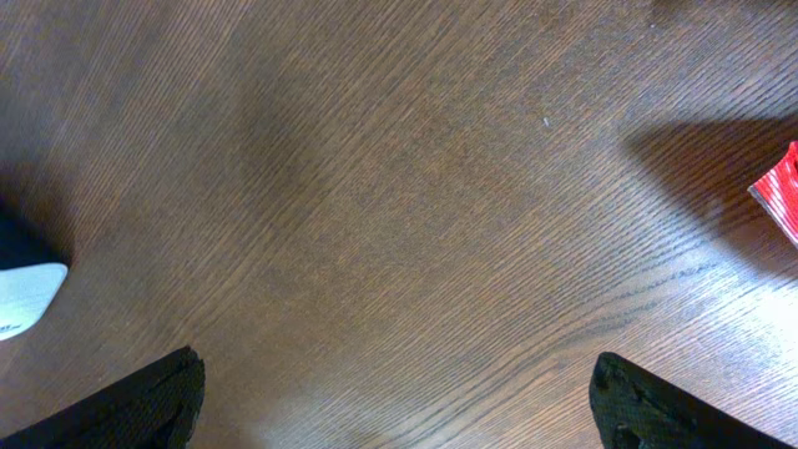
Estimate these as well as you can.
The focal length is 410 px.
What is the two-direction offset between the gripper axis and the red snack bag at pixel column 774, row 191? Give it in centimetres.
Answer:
14.5 centimeters right; 1.8 centimeters up.
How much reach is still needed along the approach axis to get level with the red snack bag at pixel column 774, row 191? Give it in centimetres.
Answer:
7.4 centimeters.
